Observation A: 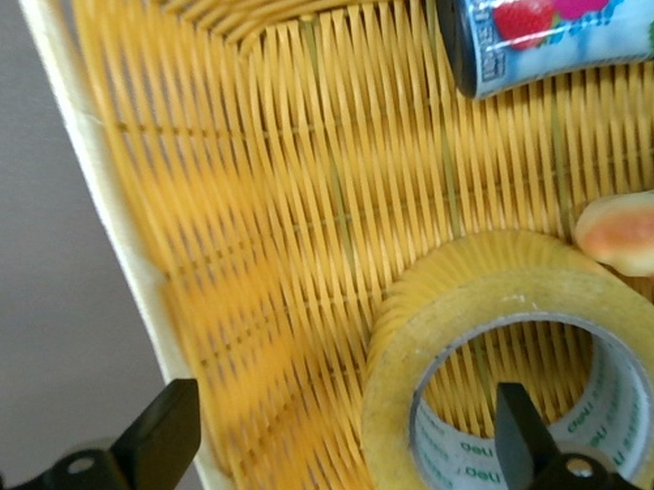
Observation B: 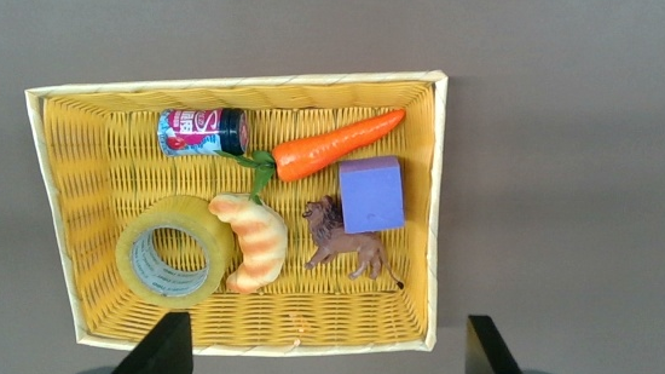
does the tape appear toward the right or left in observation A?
right
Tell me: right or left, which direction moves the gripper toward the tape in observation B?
left
